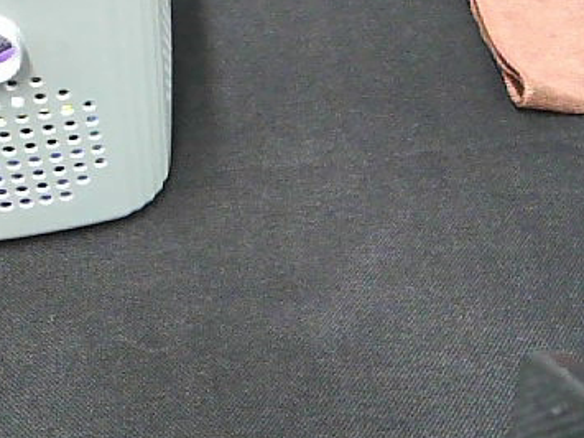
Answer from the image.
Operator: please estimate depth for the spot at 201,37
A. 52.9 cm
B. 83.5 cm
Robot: A
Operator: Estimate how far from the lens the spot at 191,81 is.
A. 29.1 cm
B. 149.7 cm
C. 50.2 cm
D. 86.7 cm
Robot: C
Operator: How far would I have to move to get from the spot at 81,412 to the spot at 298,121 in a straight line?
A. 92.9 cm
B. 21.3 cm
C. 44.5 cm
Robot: B
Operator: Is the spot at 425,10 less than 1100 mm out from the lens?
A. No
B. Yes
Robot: B
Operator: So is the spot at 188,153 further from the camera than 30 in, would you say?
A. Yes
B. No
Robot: B
